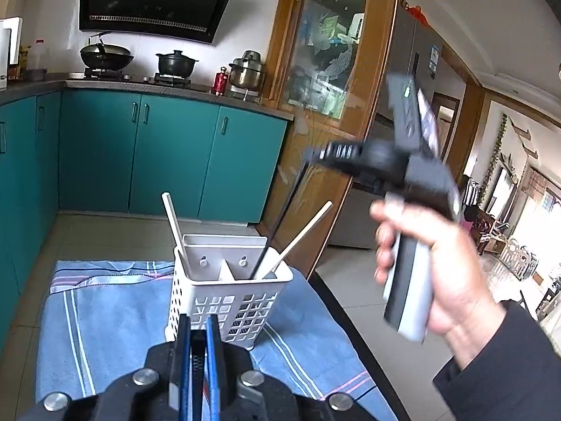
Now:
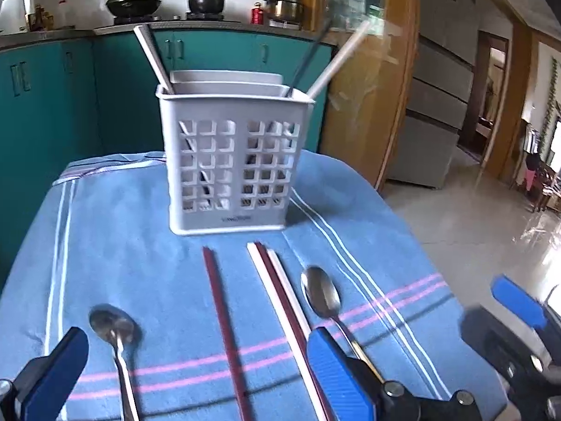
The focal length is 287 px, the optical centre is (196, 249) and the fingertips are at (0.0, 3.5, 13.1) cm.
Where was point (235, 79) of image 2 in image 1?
[230, 243]
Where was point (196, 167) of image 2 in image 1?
[200, 322]
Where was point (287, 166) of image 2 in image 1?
[263, 316]
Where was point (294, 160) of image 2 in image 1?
[269, 311]
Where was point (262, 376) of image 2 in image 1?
out of view
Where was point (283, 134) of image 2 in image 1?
[265, 299]
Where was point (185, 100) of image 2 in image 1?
[203, 285]
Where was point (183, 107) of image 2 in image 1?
[201, 289]
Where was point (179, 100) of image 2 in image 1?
[199, 285]
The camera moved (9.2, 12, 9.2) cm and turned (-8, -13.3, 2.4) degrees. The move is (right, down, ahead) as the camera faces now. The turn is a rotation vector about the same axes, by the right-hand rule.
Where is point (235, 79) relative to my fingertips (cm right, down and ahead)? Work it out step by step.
In image 1: (230, 243)
Lens distortion: too large to triangulate
Depth by eye ≈ 27.0 cm
Right of the camera ≈ 4.2 cm
Down from the camera ≈ -18.5 cm
Offset = (right, down, depth) - fingertips = (4.2, -18.5, 27.0) - (0.0, 3.5, 13.1) = (4.2, -22.0, 13.9) cm
Is that point where the fingertips would close? no
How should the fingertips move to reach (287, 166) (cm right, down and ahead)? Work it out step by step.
In image 1: (263, 316)
Lens distortion: too large to triangulate
Depth by eye ≈ 27.3 cm
Right of the camera ≈ 9.2 cm
Down from the camera ≈ -8.5 cm
Offset = (right, down, depth) - fingertips = (9.2, -8.5, 27.3) - (0.0, 3.5, 13.1) = (9.2, -12.0, 14.2) cm
Is that point where the fingertips would close? no
